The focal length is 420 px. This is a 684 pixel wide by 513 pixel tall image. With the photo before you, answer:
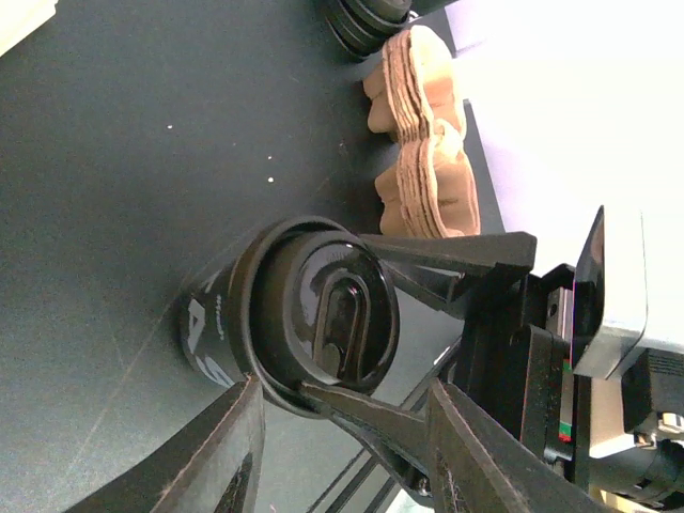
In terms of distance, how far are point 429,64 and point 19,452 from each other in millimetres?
433

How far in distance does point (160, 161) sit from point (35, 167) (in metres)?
0.064

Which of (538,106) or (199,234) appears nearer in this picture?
(199,234)

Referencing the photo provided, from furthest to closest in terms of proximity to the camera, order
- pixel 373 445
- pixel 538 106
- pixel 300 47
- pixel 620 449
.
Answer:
1. pixel 538 106
2. pixel 300 47
3. pixel 373 445
4. pixel 620 449

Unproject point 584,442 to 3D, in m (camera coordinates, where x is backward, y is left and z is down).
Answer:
(-0.145, -0.084, 0.064)

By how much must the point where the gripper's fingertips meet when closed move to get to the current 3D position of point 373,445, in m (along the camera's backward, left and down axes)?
(-0.075, -0.012, 0.043)

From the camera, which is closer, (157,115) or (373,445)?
(373,445)

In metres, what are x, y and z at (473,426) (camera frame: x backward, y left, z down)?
(-0.069, -0.022, 0.028)

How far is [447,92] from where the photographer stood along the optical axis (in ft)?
1.454

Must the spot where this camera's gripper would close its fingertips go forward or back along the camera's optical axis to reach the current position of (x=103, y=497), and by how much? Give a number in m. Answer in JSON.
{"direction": "back", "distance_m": 0.045}

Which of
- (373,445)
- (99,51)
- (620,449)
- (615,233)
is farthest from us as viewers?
(99,51)

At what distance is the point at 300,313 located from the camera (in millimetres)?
161

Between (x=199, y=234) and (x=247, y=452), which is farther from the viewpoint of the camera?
(x=199, y=234)

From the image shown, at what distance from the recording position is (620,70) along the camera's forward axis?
61.7cm

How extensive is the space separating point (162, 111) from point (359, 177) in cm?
19.4

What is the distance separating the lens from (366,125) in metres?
0.425

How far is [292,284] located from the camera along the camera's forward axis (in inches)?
6.16

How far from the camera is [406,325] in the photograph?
42.0 centimetres

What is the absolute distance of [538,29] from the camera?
2.163 feet

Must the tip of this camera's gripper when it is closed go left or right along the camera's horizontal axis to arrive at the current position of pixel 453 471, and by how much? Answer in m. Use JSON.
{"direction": "right", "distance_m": 0.019}

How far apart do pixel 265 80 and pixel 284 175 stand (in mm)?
76

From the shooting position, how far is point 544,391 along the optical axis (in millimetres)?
150

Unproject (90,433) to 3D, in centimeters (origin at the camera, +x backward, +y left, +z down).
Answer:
(-19.2, 11.7, 8.0)

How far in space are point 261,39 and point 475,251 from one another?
0.253 metres

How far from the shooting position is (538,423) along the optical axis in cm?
14.4

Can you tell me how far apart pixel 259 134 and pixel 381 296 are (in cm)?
17.7

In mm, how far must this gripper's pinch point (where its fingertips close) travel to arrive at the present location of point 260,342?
69
